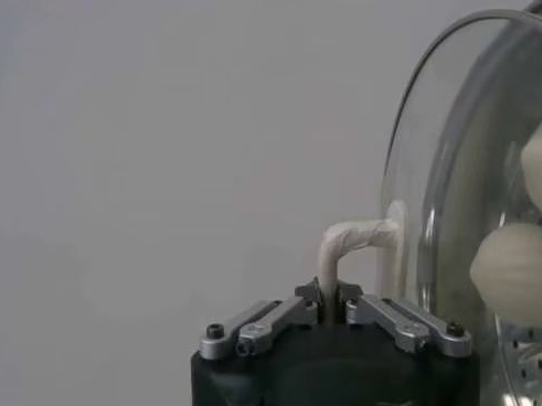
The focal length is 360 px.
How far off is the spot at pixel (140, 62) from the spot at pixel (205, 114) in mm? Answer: Going straight from the spot at pixel (205, 114) to the spot at pixel (140, 62) covers 107 mm.
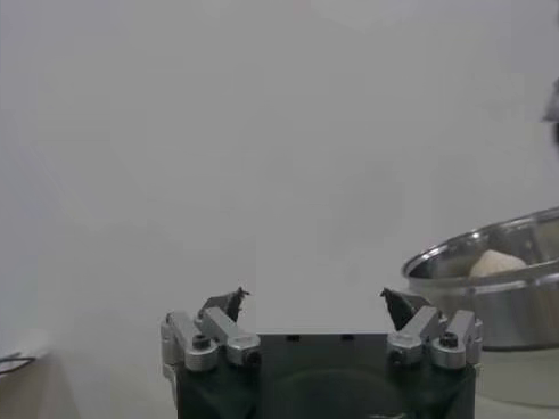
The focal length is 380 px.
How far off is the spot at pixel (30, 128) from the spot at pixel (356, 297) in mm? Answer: Going straight from the spot at pixel (356, 297) to the spot at pixel (30, 128) covers 607 mm.
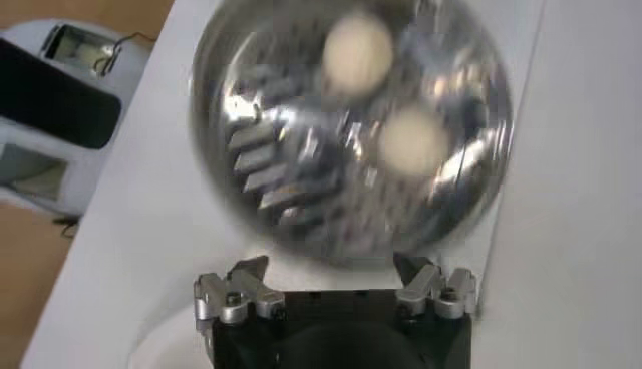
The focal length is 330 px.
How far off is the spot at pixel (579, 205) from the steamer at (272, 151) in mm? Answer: Going straight from the steamer at (272, 151) to the spot at pixel (579, 205) covers 533 mm.
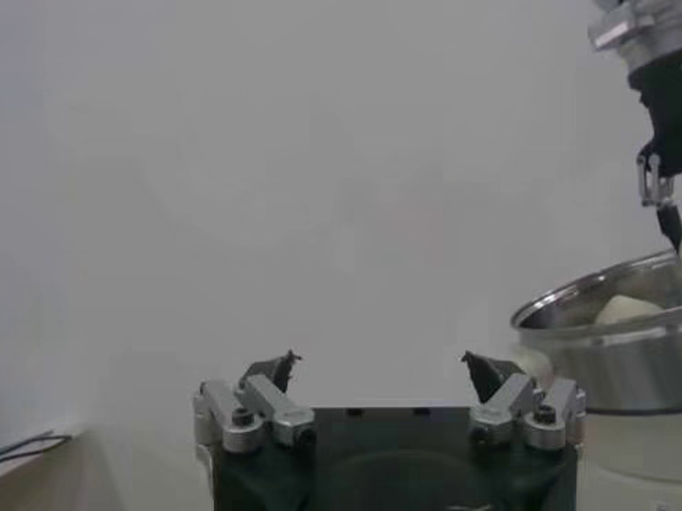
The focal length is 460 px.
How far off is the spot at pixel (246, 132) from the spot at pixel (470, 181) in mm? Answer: Going straight from the spot at pixel (470, 181) to the spot at pixel (246, 132) covers 308 mm.
